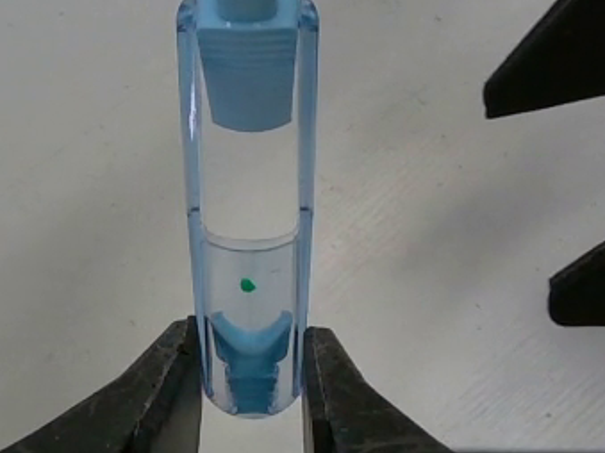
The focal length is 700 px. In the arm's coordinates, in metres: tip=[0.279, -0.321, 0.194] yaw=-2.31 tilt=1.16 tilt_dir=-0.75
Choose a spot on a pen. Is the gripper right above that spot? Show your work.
Pen: pixel (248, 150)
Going straight down, the gripper lands at: (254, 342)
Gap right in the image ~ -0.001 m
Gap up in the image ~ 0.031 m
Image right, in the arm's axes = (cos(yaw), sin(yaw)) = (cos(-2.31), sin(-2.31)) = (-0.674, -0.739)
Image up, in the arm's axes = (-sin(yaw), cos(yaw)) = (0.739, -0.674)
Move = gap right * image right + gap up * image up = -0.001 * (-0.674, -0.739) + 0.031 * (0.739, -0.674) = (0.024, -0.020) m
New position = tip + move = (0.279, -0.321) + (0.024, -0.020) = (0.303, -0.341) m
Distance to move = sqrt(0.024**2 + (-0.020)**2) = 0.031 m
Lined up (within 0.02 m)? 0.031 >= 0.02, so no
